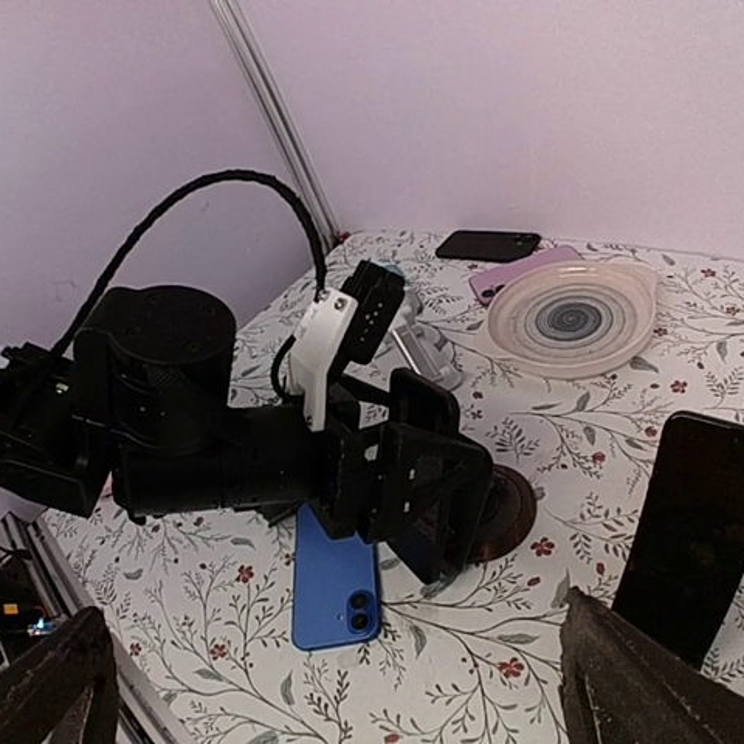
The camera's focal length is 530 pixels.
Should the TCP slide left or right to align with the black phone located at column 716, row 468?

right

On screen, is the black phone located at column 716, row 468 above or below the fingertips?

Above

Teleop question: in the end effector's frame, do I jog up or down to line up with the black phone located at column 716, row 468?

down

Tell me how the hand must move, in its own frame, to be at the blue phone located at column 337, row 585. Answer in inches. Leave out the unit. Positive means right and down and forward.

0.2, 9.3, 8.7

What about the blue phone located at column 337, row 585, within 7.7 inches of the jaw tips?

No

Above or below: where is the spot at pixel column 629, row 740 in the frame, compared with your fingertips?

Below

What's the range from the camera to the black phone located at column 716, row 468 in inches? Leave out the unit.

8.7

